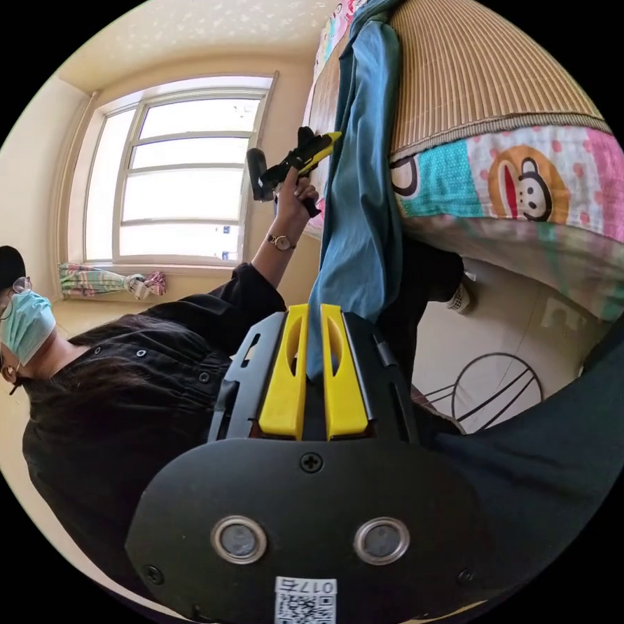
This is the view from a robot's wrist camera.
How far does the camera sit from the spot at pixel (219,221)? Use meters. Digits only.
1.4
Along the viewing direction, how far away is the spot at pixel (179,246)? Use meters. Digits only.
1.4
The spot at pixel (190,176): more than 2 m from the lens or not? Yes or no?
no
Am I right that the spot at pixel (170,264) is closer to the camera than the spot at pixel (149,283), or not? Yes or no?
no
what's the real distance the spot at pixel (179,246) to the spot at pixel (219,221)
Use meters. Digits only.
0.4
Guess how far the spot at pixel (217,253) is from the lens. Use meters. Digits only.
1.5
